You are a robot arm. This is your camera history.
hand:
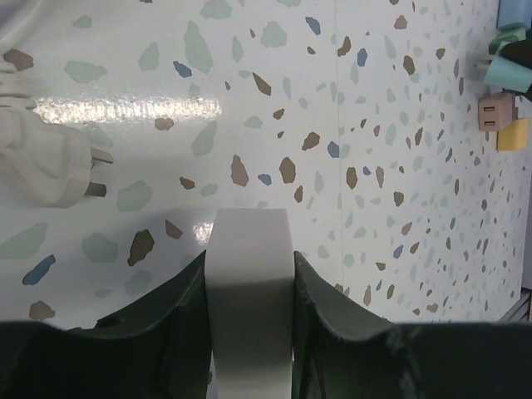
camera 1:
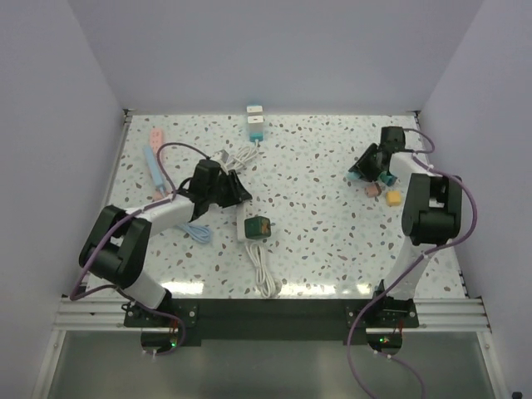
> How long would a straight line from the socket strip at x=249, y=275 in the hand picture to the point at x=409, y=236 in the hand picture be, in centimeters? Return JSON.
{"estimate_cm": 28.6}
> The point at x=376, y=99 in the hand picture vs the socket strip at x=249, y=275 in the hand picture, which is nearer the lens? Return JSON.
{"estimate": "socket strip at x=249, y=275 in the hand picture"}
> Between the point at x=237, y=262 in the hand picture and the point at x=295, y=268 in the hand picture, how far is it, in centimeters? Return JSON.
{"estimate_cm": 2.2}
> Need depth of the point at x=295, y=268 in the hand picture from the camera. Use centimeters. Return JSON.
{"estimate_cm": 11.6}
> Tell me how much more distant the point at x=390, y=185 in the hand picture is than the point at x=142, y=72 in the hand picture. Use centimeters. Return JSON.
{"estimate_cm": 14.7}
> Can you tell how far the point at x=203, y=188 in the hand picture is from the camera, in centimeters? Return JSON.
{"estimate_cm": 19.5}
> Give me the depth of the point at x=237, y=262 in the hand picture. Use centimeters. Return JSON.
{"estimate_cm": 10.9}
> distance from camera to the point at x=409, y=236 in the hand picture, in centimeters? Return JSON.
{"estimate_cm": 34.7}
